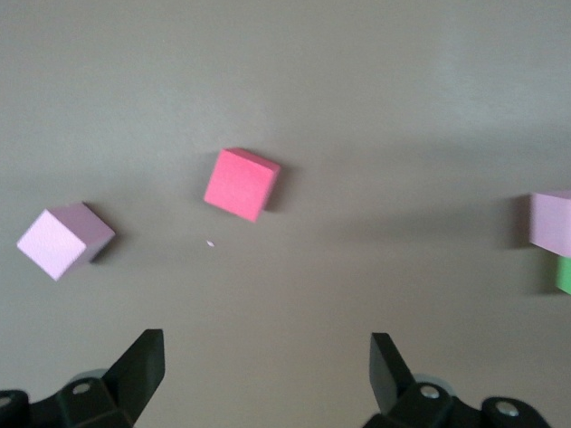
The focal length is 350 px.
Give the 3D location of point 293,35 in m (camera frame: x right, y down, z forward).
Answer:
(0.009, -0.200, 0.392)

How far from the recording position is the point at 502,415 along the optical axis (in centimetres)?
9.1

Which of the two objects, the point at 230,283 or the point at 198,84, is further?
the point at 230,283

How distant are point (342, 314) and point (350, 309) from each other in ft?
0.041

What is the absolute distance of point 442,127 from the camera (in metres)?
0.400

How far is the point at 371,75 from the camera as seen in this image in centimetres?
39.5

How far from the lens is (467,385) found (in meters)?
0.466

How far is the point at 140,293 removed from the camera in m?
0.473

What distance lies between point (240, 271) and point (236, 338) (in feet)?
0.325

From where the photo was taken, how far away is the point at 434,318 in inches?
17.71

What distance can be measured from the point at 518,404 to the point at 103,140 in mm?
467

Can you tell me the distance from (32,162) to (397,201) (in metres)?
0.460

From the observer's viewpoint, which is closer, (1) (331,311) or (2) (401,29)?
(2) (401,29)

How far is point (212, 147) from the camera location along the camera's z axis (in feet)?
1.396

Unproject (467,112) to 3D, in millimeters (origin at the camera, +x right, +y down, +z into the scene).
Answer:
(207, -115, 395)

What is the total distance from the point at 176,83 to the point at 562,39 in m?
0.429

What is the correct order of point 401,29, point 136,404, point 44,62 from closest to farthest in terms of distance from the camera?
point 136,404 → point 401,29 → point 44,62

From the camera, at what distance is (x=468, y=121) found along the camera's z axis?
0.397 metres

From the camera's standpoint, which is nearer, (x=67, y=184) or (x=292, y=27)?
(x=292, y=27)

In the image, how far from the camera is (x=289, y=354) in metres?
0.476

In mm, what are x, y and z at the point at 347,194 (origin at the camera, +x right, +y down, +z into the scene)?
(75, -24, 425)

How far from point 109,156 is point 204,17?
20.0 centimetres

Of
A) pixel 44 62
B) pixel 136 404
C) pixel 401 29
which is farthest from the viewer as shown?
pixel 44 62
